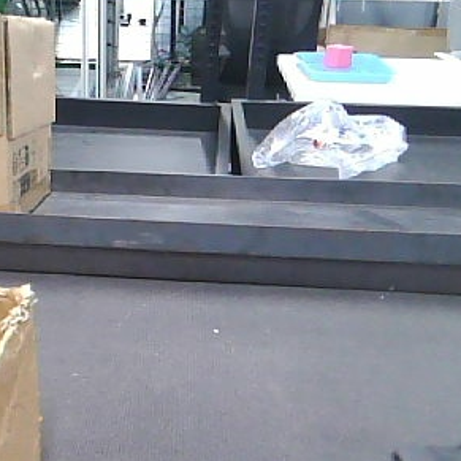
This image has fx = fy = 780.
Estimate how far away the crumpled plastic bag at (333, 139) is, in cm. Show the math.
Actual size ~ 27.2 cm
Edges: (270, 132), (408, 148)
Size in the image = sqrt((408 - 270)**2 + (148 - 132)**2) = 139 px
Distance = focal length * actual size / size in the image = 780 * 27.2 / 139 = 152.6 cm
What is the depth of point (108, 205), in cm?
114.2
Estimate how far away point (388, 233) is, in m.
0.870
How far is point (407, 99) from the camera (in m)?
1.904
